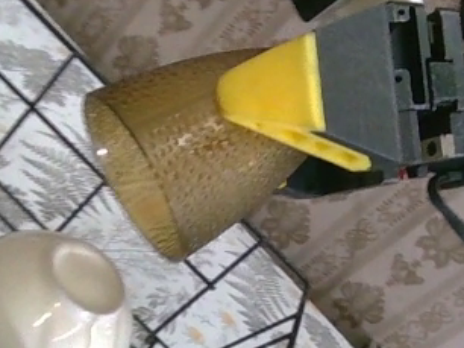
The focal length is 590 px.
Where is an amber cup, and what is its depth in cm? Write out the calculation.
Pixel: (185, 170)
Edges: (161, 67), (230, 226)
Size in pixels = sqrt((230 - 161)^2 + (226 - 67)^2) = 173 px
Physical size ≈ 6.5 cm
Depth = focal length * physical size / size in pixels = 590 * 6.5 / 173 = 22.2 cm
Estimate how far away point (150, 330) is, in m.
0.47
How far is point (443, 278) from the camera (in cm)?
72.0
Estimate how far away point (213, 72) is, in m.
0.22
